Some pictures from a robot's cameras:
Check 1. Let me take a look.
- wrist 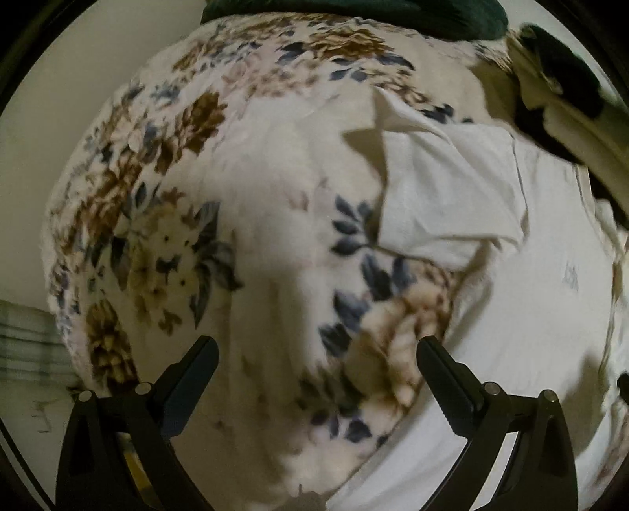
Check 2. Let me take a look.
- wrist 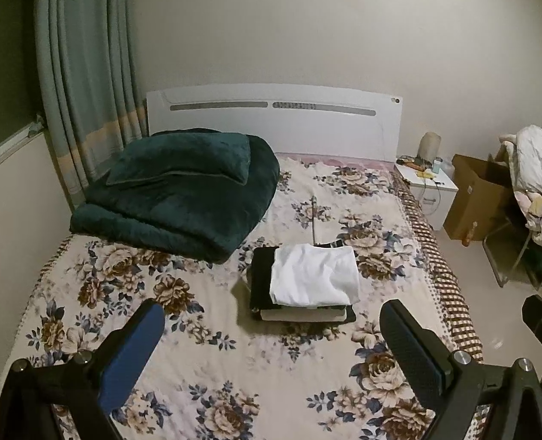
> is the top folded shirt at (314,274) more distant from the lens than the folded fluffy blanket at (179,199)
Nope
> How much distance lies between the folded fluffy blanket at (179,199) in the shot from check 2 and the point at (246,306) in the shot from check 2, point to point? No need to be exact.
Estimated: 19 inches.
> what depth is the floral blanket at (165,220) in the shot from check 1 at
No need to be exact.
Looks like 8 inches.
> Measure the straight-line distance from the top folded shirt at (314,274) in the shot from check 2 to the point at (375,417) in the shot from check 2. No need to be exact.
The distance is about 17 inches.
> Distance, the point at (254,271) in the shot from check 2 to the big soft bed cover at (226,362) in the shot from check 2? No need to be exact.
roughly 11 inches
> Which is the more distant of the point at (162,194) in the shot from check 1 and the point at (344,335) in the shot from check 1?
The point at (162,194) in the shot from check 1 is further away.
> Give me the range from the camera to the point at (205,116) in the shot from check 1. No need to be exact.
Close to 9 inches.
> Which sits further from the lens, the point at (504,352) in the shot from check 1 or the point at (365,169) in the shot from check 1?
Looks like the point at (365,169) in the shot from check 1.
